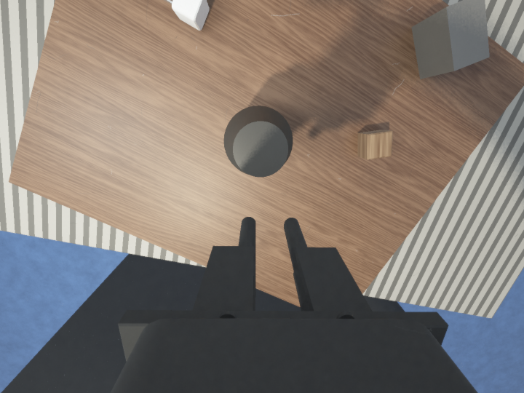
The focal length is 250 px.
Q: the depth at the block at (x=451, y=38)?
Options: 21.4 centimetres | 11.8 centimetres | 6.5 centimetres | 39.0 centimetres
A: 21.4 centimetres
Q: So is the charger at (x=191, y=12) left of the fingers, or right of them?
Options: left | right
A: left
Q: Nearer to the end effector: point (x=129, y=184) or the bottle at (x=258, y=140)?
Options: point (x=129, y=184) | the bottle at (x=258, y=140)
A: the bottle at (x=258, y=140)
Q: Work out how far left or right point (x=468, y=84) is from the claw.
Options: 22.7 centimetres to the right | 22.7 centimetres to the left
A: 22.7 centimetres to the right
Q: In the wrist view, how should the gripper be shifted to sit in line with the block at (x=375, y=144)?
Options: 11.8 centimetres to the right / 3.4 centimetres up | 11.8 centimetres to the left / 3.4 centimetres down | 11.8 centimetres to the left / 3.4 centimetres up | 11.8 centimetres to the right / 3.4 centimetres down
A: 11.8 centimetres to the right / 3.4 centimetres up
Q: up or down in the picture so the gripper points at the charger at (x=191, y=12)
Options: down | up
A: up
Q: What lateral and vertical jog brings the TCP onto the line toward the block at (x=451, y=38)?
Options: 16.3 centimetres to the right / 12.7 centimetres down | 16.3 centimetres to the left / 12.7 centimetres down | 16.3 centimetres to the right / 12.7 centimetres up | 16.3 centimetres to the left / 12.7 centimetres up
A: 16.3 centimetres to the right / 12.7 centimetres up
